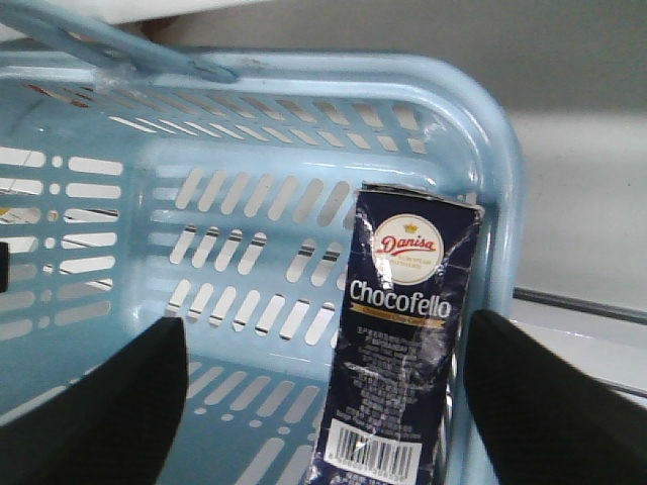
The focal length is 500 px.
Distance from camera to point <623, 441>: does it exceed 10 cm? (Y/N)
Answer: N
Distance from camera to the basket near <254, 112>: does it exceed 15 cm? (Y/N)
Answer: Y
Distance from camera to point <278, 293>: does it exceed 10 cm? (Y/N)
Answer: Y
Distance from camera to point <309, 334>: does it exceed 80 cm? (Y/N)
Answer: N
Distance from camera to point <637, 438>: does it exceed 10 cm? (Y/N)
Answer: N
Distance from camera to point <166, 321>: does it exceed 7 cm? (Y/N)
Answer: Y
